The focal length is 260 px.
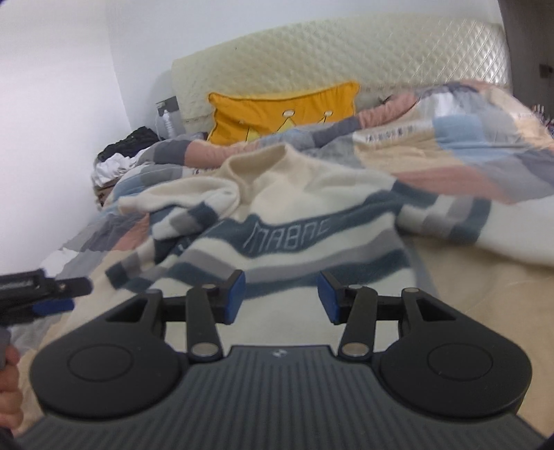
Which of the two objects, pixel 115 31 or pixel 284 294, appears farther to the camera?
pixel 115 31

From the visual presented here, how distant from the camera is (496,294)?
0.196m

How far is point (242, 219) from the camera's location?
437 mm

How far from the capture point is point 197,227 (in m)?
0.414

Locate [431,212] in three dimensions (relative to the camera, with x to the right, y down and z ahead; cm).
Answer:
(19.0, -0.2, 28.7)

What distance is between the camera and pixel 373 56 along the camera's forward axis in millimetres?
973

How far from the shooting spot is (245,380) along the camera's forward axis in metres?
0.046

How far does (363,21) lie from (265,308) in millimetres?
1260

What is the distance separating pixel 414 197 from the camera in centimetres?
38.4

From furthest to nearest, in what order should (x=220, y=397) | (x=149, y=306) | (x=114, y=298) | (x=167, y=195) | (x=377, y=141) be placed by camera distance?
(x=377, y=141)
(x=167, y=195)
(x=114, y=298)
(x=149, y=306)
(x=220, y=397)

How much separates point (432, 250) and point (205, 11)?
5.057 ft

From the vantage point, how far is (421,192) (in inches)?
15.69

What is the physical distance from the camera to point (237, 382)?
4.6cm

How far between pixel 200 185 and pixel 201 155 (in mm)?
295

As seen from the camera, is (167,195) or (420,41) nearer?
(167,195)

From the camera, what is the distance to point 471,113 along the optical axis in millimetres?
652

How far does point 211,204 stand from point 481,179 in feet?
1.802

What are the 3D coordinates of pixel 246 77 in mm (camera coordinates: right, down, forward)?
(-176, -671, 1119)

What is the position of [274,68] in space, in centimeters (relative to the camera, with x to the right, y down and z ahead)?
(-4.1, -69.7, 108.0)

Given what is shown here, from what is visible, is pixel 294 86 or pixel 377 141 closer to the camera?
pixel 377 141

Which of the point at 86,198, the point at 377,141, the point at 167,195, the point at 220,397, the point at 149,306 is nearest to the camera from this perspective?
the point at 220,397

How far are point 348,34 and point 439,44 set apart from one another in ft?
1.528

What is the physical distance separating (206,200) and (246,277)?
0.593 ft
